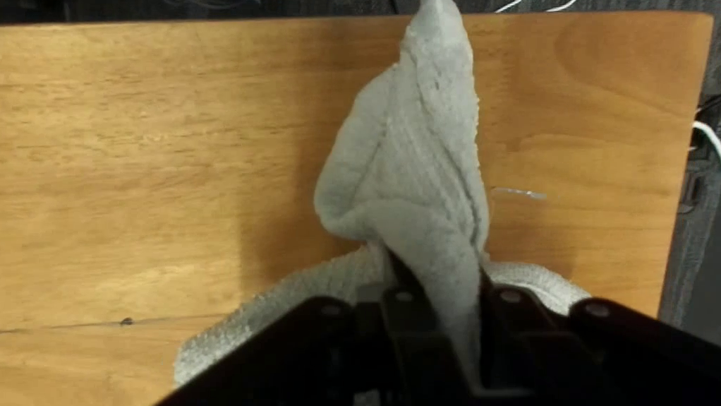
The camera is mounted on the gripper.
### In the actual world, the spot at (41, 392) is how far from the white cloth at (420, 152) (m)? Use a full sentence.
The actual distance between the spot at (41, 392) and the white cloth at (420, 152) is close to 0.239 m.

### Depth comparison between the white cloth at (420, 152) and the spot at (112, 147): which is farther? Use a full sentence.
Measured from the camera, the farther of the white cloth at (420, 152) and the spot at (112, 147) is the spot at (112, 147).

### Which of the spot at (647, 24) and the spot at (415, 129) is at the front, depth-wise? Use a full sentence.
Between the spot at (647, 24) and the spot at (415, 129), the one more in the foreground is the spot at (415, 129).

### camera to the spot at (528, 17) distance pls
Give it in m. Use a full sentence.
As far as I can tell, the spot at (528, 17) is 0.253 m from the camera.

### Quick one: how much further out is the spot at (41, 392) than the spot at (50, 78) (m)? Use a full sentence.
Along the depth axis, the spot at (41, 392) lies beyond the spot at (50, 78) by 0.043 m.

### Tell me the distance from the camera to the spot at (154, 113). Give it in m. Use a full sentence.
As far as I can tell, the spot at (154, 113) is 0.232 m from the camera.

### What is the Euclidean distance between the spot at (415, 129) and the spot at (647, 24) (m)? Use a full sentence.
Measured point to point, the spot at (415, 129) and the spot at (647, 24) are 0.167 m apart.

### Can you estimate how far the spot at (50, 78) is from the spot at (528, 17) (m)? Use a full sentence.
The vector from the spot at (528, 17) to the spot at (50, 78) has a length of 0.222 m.

